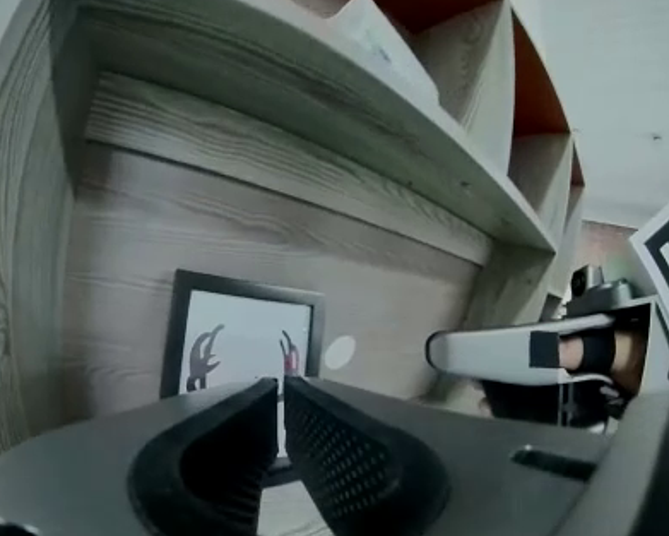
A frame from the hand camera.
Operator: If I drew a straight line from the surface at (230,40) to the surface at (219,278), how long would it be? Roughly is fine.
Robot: About 0.18 meters
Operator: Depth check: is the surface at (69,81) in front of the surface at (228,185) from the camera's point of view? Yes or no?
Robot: Yes
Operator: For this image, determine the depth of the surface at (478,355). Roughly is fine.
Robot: About 0.13 meters
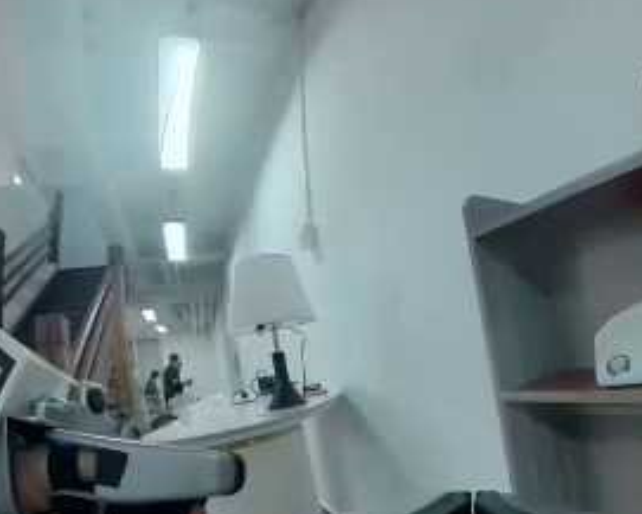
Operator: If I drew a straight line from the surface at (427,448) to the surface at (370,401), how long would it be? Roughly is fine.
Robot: About 0.31 meters
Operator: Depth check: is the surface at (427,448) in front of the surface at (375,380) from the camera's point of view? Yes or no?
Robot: Yes
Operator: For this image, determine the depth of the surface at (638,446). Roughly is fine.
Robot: About 0.29 meters
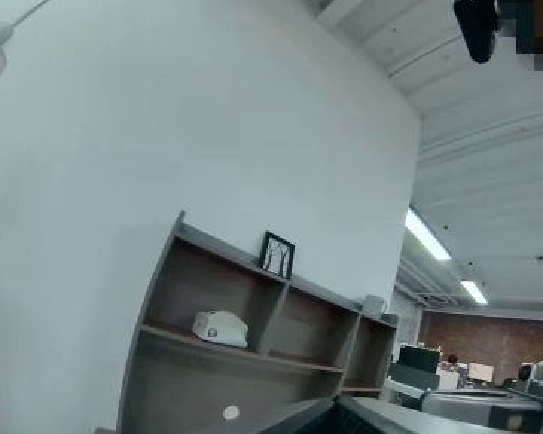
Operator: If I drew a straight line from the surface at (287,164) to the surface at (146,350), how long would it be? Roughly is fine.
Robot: About 0.76 meters
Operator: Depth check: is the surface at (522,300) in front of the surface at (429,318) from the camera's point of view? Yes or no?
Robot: Yes
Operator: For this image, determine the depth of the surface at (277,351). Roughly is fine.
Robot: About 0.65 meters
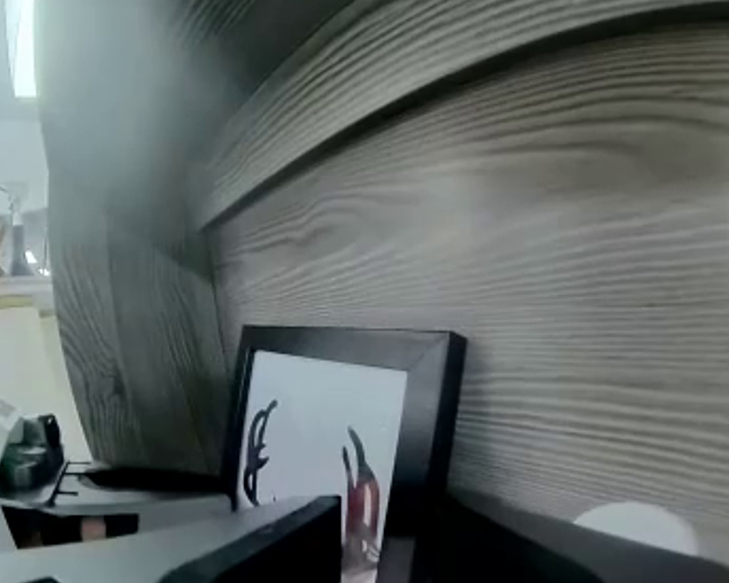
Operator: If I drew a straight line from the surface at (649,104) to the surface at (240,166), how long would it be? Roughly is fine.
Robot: About 0.21 meters
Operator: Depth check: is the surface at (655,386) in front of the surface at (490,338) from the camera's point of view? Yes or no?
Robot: Yes
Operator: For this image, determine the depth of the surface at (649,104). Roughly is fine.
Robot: About 0.06 meters
